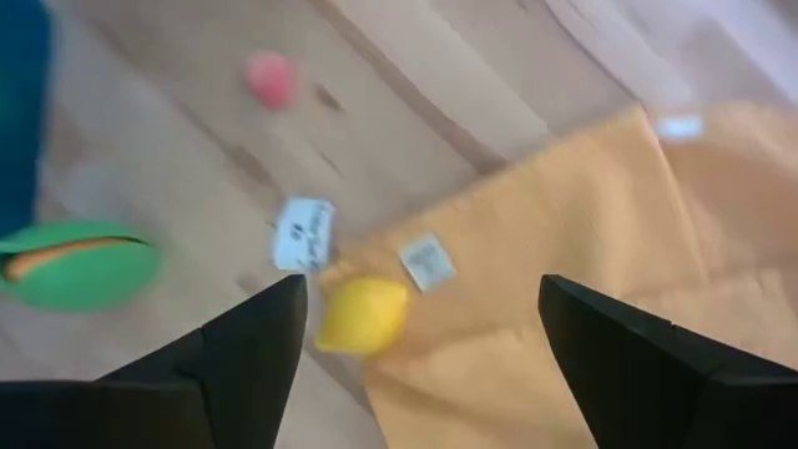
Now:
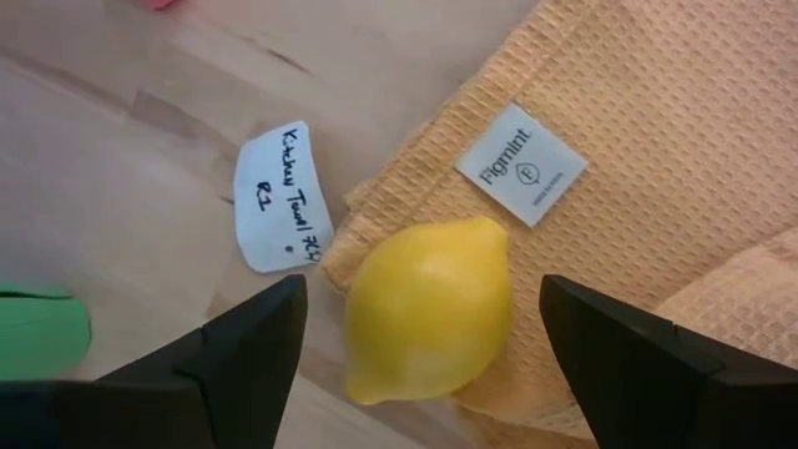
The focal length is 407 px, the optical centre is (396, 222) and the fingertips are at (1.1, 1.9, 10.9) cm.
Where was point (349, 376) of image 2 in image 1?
[317, 336]
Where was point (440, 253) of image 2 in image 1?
[379, 295]
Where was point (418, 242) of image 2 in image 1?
[367, 285]
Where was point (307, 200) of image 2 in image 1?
[318, 242]
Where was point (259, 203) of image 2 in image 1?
[291, 234]
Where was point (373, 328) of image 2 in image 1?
[339, 318]
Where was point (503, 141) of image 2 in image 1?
[422, 248]
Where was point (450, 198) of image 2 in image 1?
[390, 267]
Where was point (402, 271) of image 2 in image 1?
[357, 296]
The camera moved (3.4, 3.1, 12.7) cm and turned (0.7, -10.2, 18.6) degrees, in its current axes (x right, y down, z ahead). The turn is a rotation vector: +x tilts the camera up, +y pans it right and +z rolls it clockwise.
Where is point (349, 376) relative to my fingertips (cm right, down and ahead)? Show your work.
Match in image 1: (317, 336)
Lens distortion: small
Without the rotation = (317, 336) rotated by (-0.7, 10.2, -18.6) degrees = (430, 348)
Parallax in x = 430 - 349 = 81 px
Pixels from centre = 430 - 396 = 34 px
Depth = (focal length · move right - pixels from centre · move ahead) / parallax = (407 · 3.4 - 34 · 12.7) / 81 = (1383.8 - 431.8) / 81 = 952 / 81 = 11.8 cm
Right of the camera = (x - centre x) · depth / focal length = (349 - 396) · 11.8 / 407 = -1.4 cm
Down from the camera = (y - centre y) · depth / focal length = (376 - 222) · 11.8 / 407 = 4.5 cm
Offset = (right, down, depth) - fingertips = (-1.4, 4.5, 11.8) - (1.1, 1.9, 10.9) = (-2.5, 2.6, 0.9) cm
Would closing now pinch that exact spot? no
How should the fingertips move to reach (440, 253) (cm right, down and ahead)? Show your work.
Match in image 1: (379, 295)
Lens distortion: small
Without the rotation = (379, 295) rotated by (-0.7, 10.2, -18.6) degrees = (476, 291)
Parallax in y = 291 - 253 = 38 px
Pixels from centre = 291 - 222 = 69 px
Depth = (focal length · move down - pixels from centre · move ahead) / parallax = (407 · 3.1 - 69 · 12.7) / 38 = (1261.7 - 876.3) / 38 = 385.4 / 38 = 10.1 cm
Right of the camera = (x - centre x) · depth / focal length = (440 - 396) · 10.1 / 407 = 1.1 cm
Down from the camera = (y - centre y) · depth / focal length = (253 - 222) · 10.1 / 407 = 0.8 cm
Offset = (right, down, depth) - fingertips = (1.1, 0.8, 10.1) - (1.1, 1.9, 10.9) = (0.0, -1.1, -0.8) cm
Would closing now pinch that exact spot? maybe
